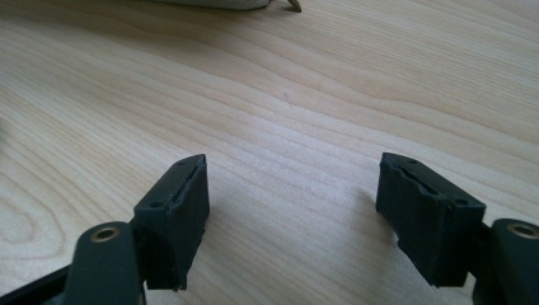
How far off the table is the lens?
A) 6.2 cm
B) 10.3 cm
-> B
